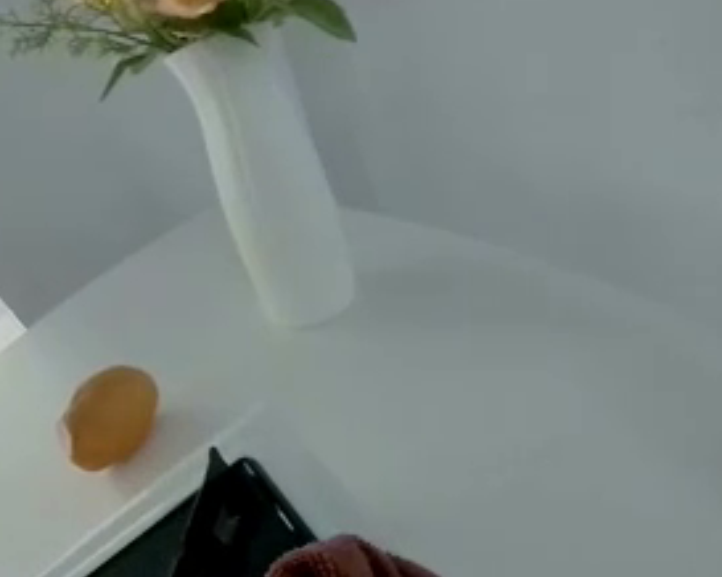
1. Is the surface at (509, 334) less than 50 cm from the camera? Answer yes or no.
Yes
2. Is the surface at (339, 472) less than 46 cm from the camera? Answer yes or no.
Yes
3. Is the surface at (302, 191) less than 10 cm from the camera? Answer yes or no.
No
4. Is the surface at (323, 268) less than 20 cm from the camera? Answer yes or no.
No
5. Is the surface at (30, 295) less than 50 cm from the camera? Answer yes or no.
No
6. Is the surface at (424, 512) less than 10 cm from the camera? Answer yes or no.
No
